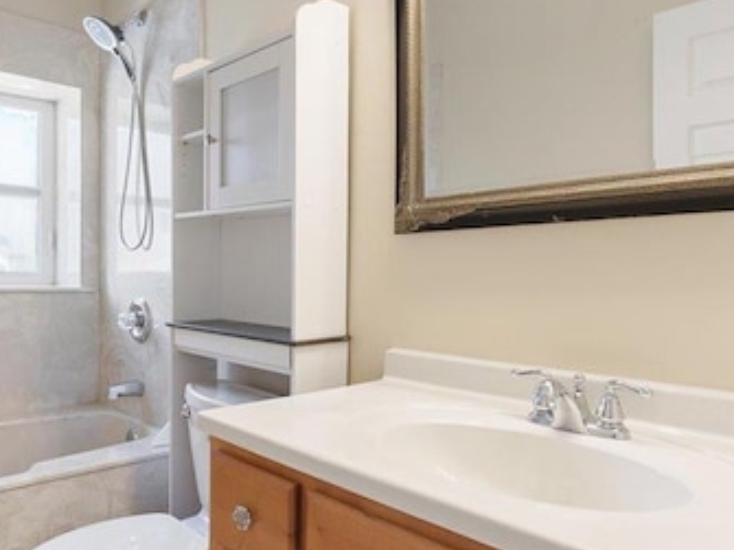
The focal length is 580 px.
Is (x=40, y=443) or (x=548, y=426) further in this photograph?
(x=40, y=443)

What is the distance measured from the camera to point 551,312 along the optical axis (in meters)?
1.16

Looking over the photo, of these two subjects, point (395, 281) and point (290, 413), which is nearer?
point (290, 413)

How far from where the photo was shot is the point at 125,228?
7.57ft

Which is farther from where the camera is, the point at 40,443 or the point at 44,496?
the point at 40,443

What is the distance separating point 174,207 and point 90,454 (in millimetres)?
887

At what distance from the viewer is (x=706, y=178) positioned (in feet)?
3.25

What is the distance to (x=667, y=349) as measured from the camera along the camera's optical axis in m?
1.05

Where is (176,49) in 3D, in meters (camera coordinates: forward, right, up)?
(2.04, -0.71, 0.83)

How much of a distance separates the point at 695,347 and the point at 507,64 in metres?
0.61

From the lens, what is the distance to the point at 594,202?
1099mm

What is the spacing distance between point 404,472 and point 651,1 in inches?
34.0

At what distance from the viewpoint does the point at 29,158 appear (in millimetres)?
2444

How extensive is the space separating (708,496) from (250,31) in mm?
1586

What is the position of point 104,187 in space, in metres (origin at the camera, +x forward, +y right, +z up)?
(2.47, -1.19, 0.40)

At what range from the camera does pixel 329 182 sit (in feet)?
4.65

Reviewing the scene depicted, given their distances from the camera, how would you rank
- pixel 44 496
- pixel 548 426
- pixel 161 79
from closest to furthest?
pixel 548 426, pixel 44 496, pixel 161 79

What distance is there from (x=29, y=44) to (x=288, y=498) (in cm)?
232

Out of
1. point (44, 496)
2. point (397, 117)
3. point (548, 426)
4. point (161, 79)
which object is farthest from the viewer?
point (161, 79)

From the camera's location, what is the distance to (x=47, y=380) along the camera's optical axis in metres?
2.34

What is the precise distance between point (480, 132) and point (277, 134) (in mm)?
489

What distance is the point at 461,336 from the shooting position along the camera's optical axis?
128cm

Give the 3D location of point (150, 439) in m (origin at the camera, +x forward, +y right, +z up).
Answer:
(2.02, -0.79, -0.60)
